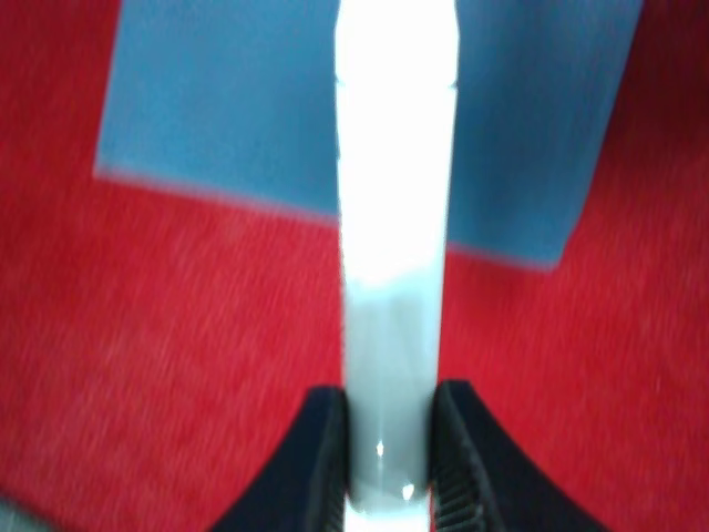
10 centimeters — is pixel 698,161 closer than that to the camera? Write 1 for yes and 0 for no.
0
What is the depth value of pixel 509,188? In centimeters, please.
23 centimeters.
which is deeper pixel 52,470 or pixel 413,431
Pixel 52,470.
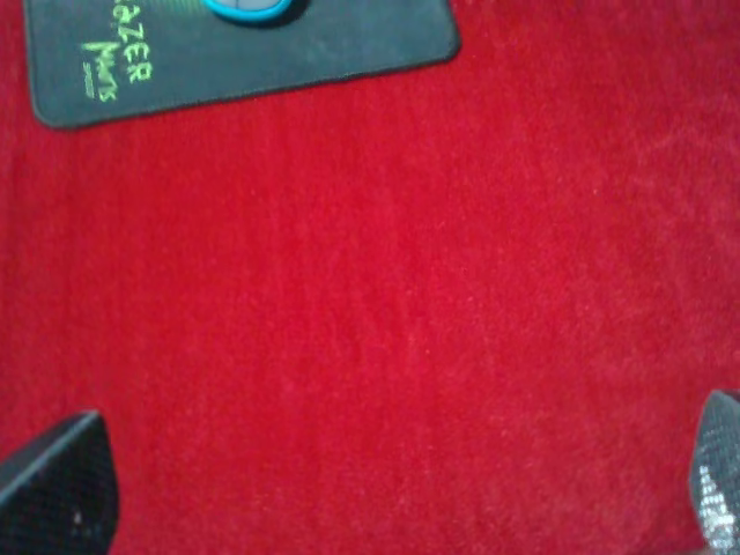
90 centimeters — is pixel 522,163 closer than that to the camera? Write 1 for yes and 0 for no.
1
What is the depth value of pixel 436,106? In centimeters, please.
41 centimeters.
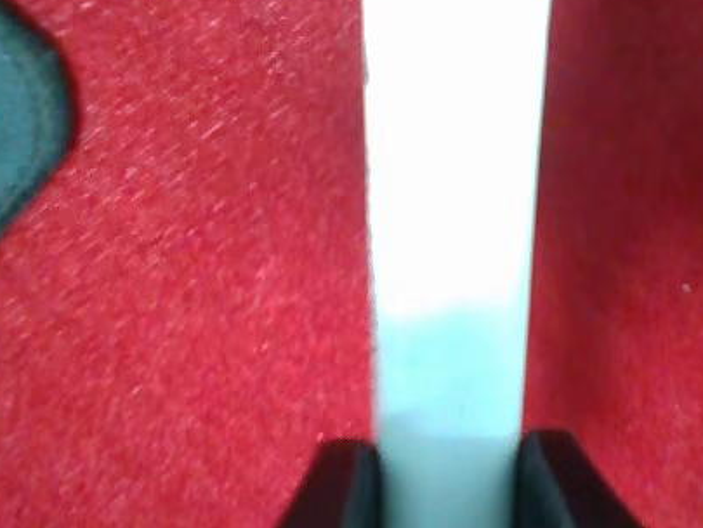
30 centimeters — is pixel 568,139 closer than that to the camera? Write 1 for yes and 0 for no.
1
What is the depth value of pixel 431,525? In centimeters, please.
11 centimeters.
